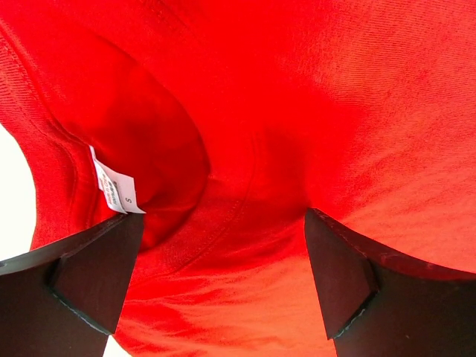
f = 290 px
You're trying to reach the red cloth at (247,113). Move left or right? Right
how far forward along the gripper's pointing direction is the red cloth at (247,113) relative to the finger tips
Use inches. 0.6 inches
